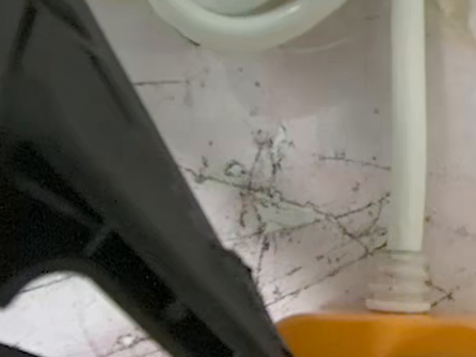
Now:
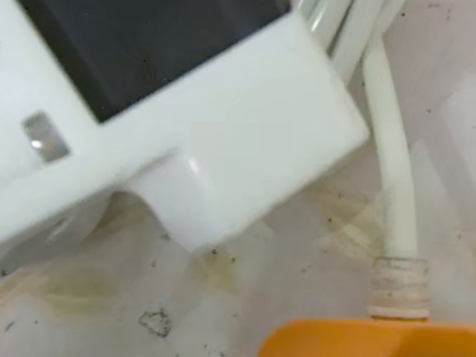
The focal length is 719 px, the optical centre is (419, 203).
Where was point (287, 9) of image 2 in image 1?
moved
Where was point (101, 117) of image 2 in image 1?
moved
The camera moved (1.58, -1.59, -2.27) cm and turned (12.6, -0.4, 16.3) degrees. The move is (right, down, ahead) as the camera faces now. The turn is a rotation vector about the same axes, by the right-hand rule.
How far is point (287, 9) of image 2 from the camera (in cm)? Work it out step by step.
In image 1: it moved, so can't triangulate
Depth ≈ 9.7 cm
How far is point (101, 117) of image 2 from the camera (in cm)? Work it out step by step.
In image 1: it moved, so can't triangulate
Depth ≈ 8.7 cm
